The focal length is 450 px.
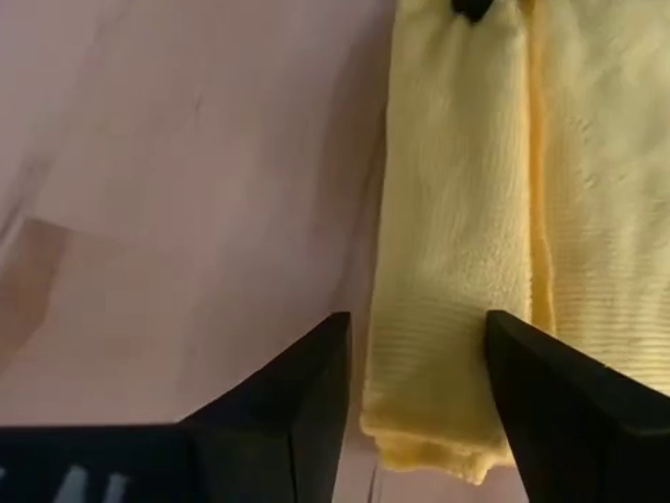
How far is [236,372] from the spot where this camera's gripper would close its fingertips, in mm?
48

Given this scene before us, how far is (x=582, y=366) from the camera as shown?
0.071 m

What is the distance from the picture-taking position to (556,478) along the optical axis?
0.230 ft

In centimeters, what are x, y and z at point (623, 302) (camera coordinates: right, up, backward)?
(7.9, -1.4, -11.6)

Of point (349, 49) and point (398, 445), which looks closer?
point (398, 445)

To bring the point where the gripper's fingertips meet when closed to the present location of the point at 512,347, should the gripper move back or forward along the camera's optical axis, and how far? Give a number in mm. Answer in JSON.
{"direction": "back", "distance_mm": 23}

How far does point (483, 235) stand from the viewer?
11.0 centimetres

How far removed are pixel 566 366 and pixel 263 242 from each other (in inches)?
3.21

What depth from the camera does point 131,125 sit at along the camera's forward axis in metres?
0.129

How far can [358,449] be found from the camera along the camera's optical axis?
0.381 ft

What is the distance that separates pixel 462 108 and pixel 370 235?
0.043 meters

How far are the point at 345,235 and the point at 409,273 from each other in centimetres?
2.5

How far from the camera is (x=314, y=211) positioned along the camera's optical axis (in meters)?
0.128

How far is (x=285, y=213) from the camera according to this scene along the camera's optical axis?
12.7cm

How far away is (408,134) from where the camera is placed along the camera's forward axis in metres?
0.121

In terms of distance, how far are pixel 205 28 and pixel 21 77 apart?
0.051 m

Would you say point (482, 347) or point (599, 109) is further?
point (599, 109)

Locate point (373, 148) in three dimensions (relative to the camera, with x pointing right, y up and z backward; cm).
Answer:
(1.2, 3.0, -13.2)

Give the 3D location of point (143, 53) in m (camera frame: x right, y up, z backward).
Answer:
(-0.054, 0.056, -0.134)

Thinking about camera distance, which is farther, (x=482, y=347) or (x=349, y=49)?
(x=349, y=49)

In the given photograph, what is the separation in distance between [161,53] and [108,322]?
0.076 m

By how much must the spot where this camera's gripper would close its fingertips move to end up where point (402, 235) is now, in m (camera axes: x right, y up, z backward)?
(-0.003, 0.023, -0.006)

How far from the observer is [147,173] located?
12.7cm

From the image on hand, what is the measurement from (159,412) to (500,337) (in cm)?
8.4

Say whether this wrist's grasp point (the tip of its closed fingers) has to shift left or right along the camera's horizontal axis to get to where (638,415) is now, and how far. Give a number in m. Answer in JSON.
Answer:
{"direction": "right", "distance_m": 0.019}
